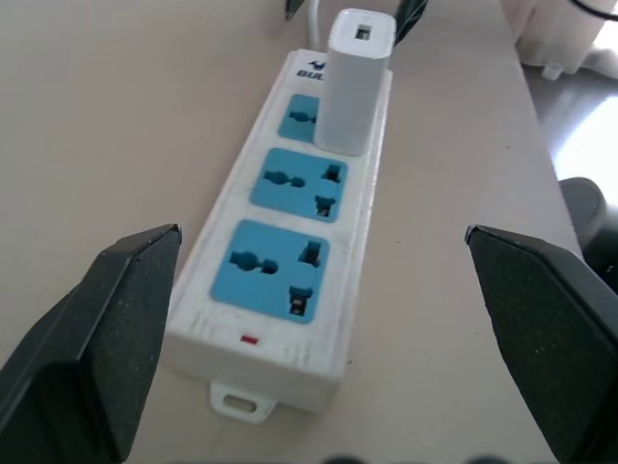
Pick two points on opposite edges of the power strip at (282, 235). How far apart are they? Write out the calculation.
Actual size ≈ 5.4 cm
Opposite edges: (206, 223), (364, 250)
Apparent size = sqrt((364 - 206)^2 + (250 - 223)^2) = 160 px
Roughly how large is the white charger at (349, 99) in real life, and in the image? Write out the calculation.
Actual size ≈ 5.5 cm
Opposite edges: (339, 152), (367, 11)
Apparent size = sqrt((367 - 339)^2 + (152 - 11)^2) = 144 px
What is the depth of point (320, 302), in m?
0.132
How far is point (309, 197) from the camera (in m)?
0.160
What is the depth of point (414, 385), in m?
0.140
